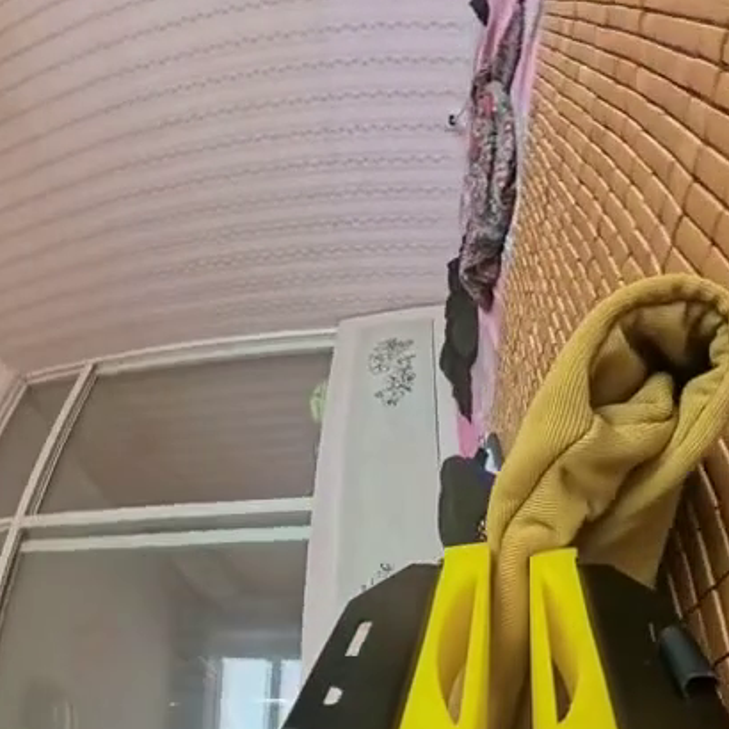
| closer to camera (the spot at (198,388) vs the spot at (326,576)) | the spot at (326,576) |
| the spot at (240,464) z distance from camera | 1.88 m |
| range to the spot at (333,432) | 1.74 m |
| the spot at (351,120) distance from lens | 1.79 m |
| the spot at (205,528) vs the spot at (511,173) closest | the spot at (511,173) |
